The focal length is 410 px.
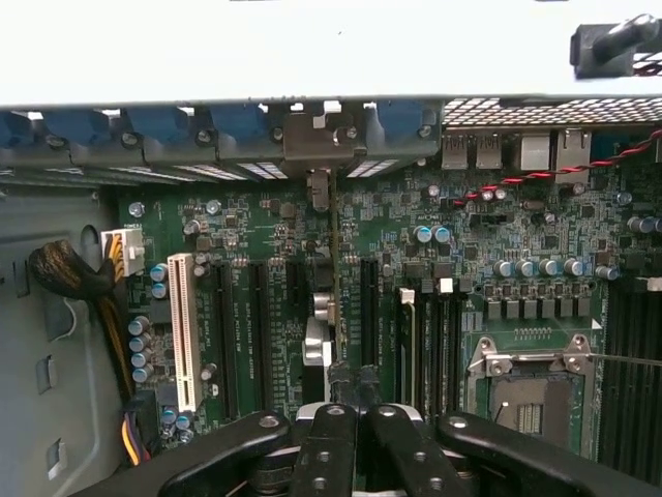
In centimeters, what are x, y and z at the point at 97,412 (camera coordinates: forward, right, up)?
(20.9, -12.1, -8.3)

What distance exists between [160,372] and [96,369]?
3.4 centimetres

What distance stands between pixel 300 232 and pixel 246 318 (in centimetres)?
5.8

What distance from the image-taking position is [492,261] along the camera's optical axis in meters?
0.230

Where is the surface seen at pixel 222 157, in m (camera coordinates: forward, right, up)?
(0.114, -0.030, 0.027)

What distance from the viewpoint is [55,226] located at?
0.591ft

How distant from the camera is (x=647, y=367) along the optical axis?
9.33 inches

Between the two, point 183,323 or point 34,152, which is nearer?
point 34,152

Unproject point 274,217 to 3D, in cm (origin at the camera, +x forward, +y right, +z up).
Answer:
(22.5, -3.0, 2.0)

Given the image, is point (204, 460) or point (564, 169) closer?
point (204, 460)

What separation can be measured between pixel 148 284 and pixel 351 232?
0.383 feet

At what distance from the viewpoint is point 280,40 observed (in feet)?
0.231

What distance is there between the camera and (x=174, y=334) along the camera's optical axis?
21.6 cm

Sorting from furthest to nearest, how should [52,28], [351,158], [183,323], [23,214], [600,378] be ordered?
[600,378] > [183,323] > [23,214] > [351,158] > [52,28]

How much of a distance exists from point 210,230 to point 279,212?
0.039 meters

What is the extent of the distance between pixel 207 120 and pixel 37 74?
4.3 centimetres

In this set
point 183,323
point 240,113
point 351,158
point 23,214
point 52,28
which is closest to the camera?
point 52,28

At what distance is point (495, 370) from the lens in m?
0.234

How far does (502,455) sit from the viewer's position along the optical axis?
3.44 inches

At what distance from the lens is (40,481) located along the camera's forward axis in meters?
0.167

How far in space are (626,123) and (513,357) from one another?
0.434ft

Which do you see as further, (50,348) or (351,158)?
(50,348)

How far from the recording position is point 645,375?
0.238 metres
